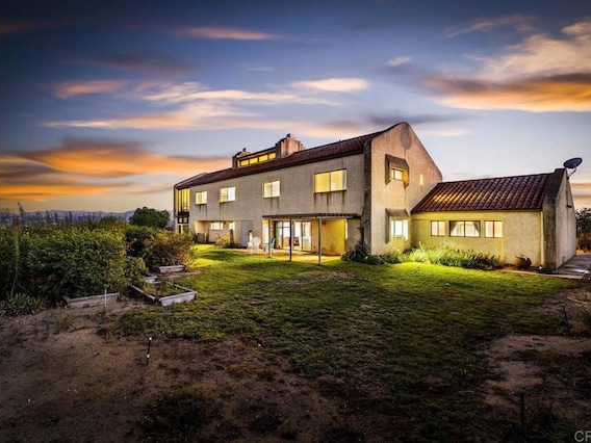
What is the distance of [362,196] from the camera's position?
18.2 meters

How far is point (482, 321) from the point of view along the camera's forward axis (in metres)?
7.66

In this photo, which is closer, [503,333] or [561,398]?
[561,398]

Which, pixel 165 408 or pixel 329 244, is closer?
pixel 165 408

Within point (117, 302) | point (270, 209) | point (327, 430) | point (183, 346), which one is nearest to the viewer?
point (327, 430)

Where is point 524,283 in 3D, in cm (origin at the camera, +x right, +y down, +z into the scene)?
(891, 240, 1232)

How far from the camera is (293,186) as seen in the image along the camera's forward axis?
22.2 metres

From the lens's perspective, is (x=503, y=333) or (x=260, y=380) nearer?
(x=260, y=380)

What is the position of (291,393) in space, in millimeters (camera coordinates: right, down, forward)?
(-53, 2448, 4477)

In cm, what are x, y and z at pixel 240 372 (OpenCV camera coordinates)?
(-88, 245, 508)

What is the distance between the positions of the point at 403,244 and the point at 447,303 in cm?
1096

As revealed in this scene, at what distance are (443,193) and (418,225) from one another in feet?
8.68

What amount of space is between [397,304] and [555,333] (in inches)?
138

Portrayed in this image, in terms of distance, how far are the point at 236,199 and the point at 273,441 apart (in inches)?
974

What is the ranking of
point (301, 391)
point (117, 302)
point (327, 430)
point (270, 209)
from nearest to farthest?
point (327, 430), point (301, 391), point (117, 302), point (270, 209)

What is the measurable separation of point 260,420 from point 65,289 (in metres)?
8.03

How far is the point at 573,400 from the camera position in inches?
166

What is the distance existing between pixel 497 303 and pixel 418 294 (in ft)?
7.21

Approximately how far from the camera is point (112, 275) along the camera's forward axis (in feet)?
31.0

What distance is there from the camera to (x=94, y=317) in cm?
771

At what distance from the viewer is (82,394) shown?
14.6 feet

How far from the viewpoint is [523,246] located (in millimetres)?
16081

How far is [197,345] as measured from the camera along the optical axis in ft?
20.0
